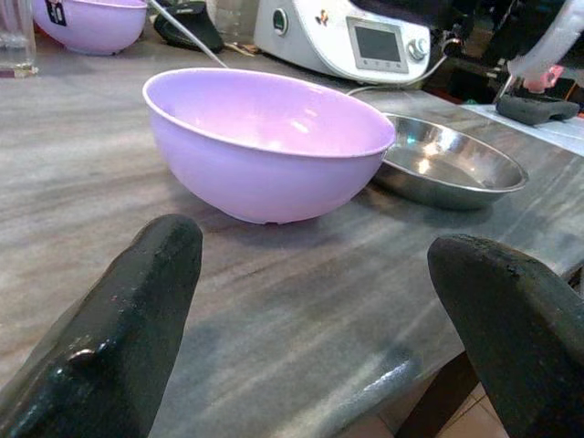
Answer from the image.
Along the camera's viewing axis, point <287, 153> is 156 mm out.
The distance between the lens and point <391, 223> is 247 mm.
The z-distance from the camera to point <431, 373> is 152 mm.
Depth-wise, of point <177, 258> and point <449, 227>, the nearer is point <177, 258>.
